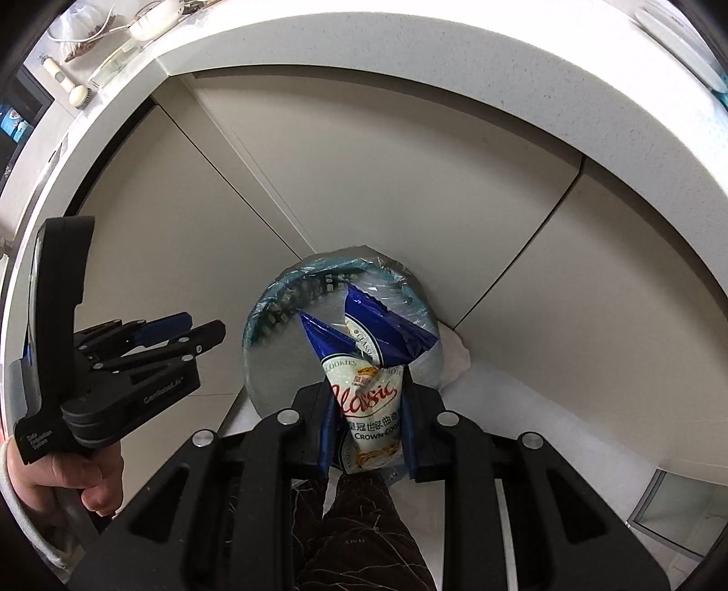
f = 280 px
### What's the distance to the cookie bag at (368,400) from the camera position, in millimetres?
The camera is 89 mm from the cookie bag at (368,400).

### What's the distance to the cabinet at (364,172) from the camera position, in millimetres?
The camera is 248 mm from the cabinet at (364,172).

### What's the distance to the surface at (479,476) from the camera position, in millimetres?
The camera is 53 mm from the surface at (479,476).

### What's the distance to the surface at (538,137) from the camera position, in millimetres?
The camera is 106 mm from the surface at (538,137).

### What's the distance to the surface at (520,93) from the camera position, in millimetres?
The camera is 77 mm from the surface at (520,93).

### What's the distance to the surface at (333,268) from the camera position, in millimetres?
The camera is 390 mm from the surface at (333,268).

